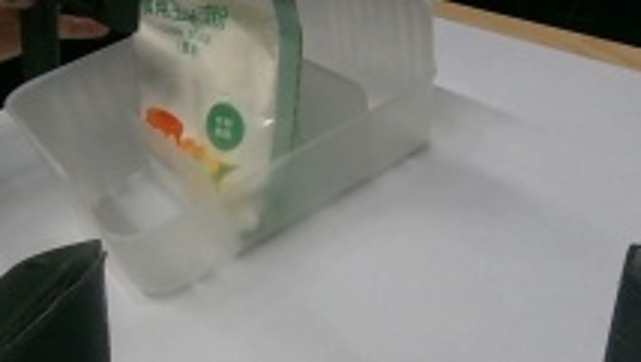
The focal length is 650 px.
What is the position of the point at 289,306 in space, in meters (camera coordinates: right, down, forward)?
(-0.016, 0.065, 0.333)

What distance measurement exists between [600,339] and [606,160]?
0.456 feet

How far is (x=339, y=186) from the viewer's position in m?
0.393

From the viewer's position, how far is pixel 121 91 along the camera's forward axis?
0.428 metres

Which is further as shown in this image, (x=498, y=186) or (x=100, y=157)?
(x=100, y=157)

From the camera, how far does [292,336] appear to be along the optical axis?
31.6cm

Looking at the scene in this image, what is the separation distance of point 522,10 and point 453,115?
48.56 inches

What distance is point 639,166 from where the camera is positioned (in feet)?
1.253

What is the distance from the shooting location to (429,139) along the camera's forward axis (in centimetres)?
43.9

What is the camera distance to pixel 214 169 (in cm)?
36.2

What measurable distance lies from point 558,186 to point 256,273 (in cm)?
17.8

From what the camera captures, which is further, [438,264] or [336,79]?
[336,79]

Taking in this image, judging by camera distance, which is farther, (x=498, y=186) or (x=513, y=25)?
(x=513, y=25)

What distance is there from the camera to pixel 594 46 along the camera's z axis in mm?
537

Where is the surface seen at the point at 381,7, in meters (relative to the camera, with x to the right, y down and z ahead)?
(0.039, -0.110, 0.433)

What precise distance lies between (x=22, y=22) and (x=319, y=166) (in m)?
0.202

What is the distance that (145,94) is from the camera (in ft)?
1.327

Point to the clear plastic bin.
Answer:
(339,85)
